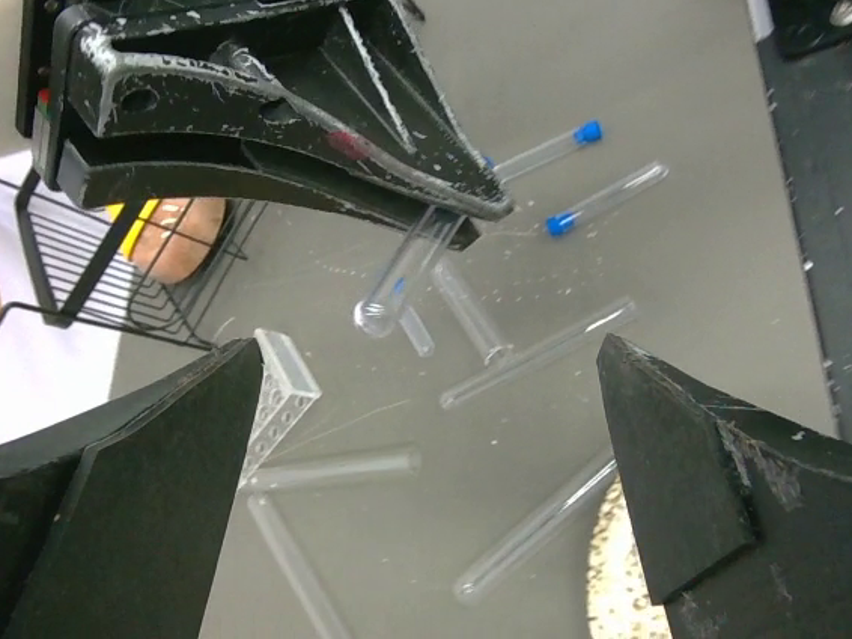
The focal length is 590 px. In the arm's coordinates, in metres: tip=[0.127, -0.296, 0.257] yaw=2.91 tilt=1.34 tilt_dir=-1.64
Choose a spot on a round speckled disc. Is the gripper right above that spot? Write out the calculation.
Round speckled disc: pixel (620, 612)
Spot straight below the gripper: (680, 452)
Gap right in the picture ≈ -0.043 m
Gap up in the picture ≈ -0.081 m
Picture right, in the arm's axes = (cos(yaw), sin(yaw)) = (cos(2.91), sin(2.91)) = (-0.973, 0.230)
Picture up, in the arm's axes = (-sin(yaw), cos(yaw)) = (-0.230, -0.973)
Move = gap right · picture right + gap up · picture up = -0.043 · (-0.973, 0.230) + (-0.081) · (-0.230, -0.973) = (0.060, 0.069) m
Goal = tip + move = (0.127, -0.296) + (0.060, 0.069) = (0.187, -0.227) m
Length of the move = √(0.060² + 0.069²) = 0.091 m
Lined up (within 0.02 m)? 0.091 ≥ 0.02, so no
